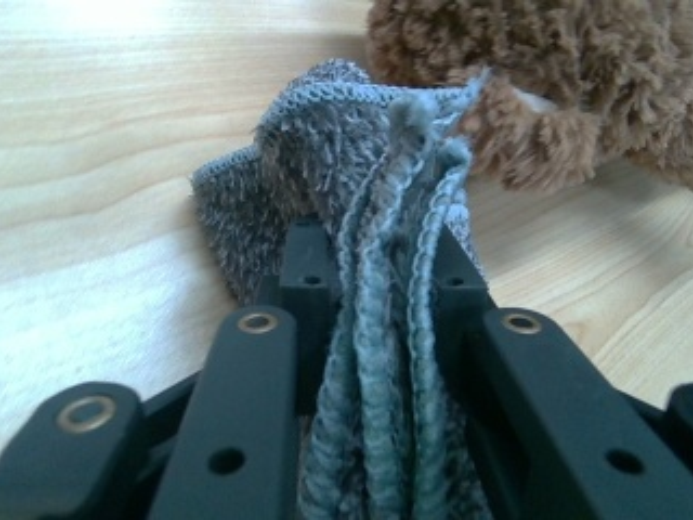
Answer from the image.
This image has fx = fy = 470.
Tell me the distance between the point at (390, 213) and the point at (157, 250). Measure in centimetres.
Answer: 8.8
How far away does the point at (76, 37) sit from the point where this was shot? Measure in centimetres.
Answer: 16.8
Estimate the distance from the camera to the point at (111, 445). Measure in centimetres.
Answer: 5.3
